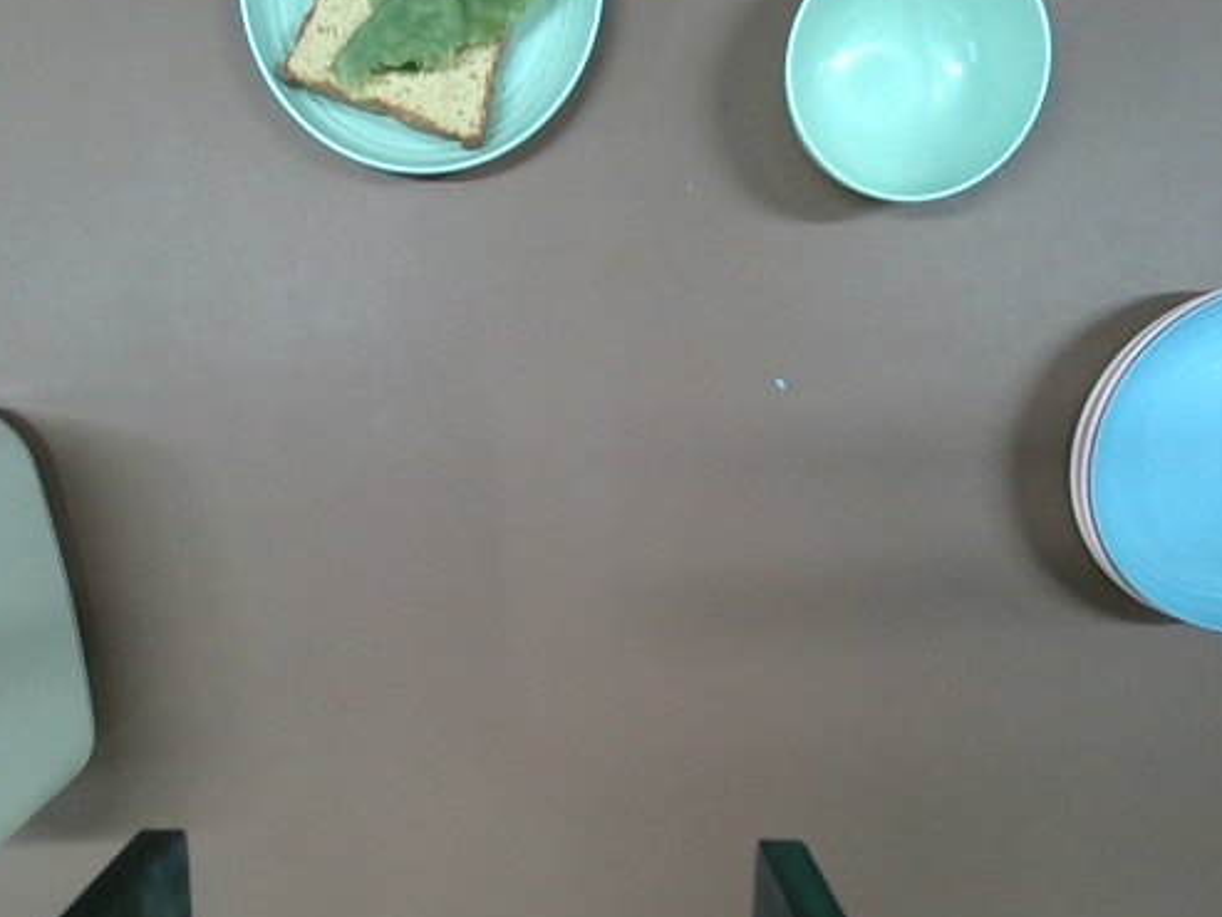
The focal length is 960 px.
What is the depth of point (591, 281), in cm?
56.3
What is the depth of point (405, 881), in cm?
64.1
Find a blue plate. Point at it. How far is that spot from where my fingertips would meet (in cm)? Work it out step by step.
Where the fingertips would meet: pixel (472, 891), depth ≈ 16.4 cm
Blue plate: pixel (1200, 444), depth ≈ 54.8 cm
Forward = object depth - fingertip depth = 54.8 - 16.4 = 38.4 cm
Right of the fingertips ≈ 39.5 cm
Down from the fingertips ≈ -11.1 cm
Straight-line distance = sqrt(forward^2 + right^2 + down^2) = sqrt(38.4^2 + 39.5^2 + (-11.1)^2) = 56.2 cm
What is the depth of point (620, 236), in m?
0.558
